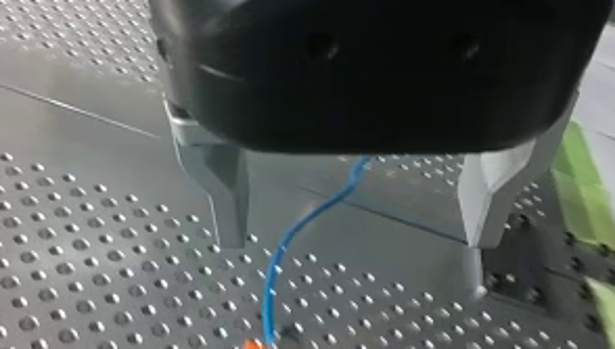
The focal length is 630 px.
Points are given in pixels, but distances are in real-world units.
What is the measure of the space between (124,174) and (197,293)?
4.21 inches

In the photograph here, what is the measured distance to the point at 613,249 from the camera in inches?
20.42

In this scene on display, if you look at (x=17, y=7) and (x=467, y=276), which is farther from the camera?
(x=17, y=7)

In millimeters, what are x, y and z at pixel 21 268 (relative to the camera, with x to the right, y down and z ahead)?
(-151, 50, 337)

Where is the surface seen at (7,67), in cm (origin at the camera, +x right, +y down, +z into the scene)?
(-22.0, -7.8, 47.3)

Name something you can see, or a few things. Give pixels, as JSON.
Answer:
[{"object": "blue cable", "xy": [275, 272]}]

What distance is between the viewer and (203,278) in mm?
368

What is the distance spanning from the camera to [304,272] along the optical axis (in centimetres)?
39.5

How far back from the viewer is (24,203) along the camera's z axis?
1.233ft

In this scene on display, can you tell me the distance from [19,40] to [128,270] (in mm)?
250

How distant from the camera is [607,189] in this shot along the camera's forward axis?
1.953 ft

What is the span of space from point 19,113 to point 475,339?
336 millimetres

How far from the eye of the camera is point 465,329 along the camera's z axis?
397 millimetres

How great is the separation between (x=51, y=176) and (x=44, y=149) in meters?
0.03

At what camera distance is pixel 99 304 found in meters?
0.33

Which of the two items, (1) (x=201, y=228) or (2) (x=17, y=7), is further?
(2) (x=17, y=7)

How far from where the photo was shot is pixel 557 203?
54.9 centimetres

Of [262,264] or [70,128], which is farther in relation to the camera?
[70,128]
